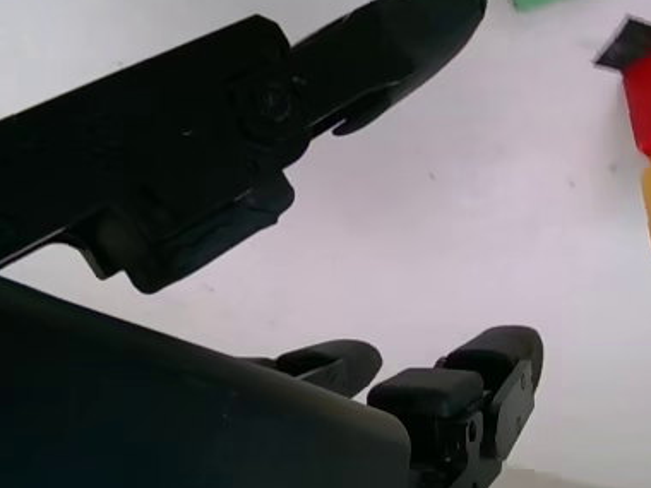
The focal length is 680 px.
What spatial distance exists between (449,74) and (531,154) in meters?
0.077

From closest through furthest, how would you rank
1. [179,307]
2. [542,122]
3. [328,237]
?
[542,122]
[328,237]
[179,307]

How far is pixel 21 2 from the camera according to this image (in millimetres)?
355

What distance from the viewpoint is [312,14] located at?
331 mm

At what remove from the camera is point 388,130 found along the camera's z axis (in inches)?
15.26

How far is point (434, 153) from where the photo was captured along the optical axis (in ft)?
1.301

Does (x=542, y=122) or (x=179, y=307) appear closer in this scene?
(x=542, y=122)

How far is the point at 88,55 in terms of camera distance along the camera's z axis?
0.378 m

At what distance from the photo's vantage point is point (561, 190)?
408 millimetres

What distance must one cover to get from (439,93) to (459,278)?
0.183 metres

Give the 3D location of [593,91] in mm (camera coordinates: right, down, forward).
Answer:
(140, -79, 344)

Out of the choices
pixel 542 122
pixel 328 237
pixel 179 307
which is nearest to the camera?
pixel 542 122

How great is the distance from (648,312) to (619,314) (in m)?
0.022

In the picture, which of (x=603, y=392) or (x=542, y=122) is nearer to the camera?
(x=542, y=122)

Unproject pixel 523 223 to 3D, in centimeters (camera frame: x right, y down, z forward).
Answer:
(13.0, -1.4, 43.7)

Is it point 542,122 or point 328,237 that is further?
point 328,237

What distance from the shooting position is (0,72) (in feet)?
1.314

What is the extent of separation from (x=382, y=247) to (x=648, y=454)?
0.482 metres

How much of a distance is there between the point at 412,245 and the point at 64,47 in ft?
0.831

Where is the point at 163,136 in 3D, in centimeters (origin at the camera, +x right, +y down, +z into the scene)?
(-2.0, -1.3, 8.3)

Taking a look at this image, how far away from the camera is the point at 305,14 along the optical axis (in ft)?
1.090

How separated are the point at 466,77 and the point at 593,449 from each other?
0.567m

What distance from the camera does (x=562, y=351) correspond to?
57.6 cm
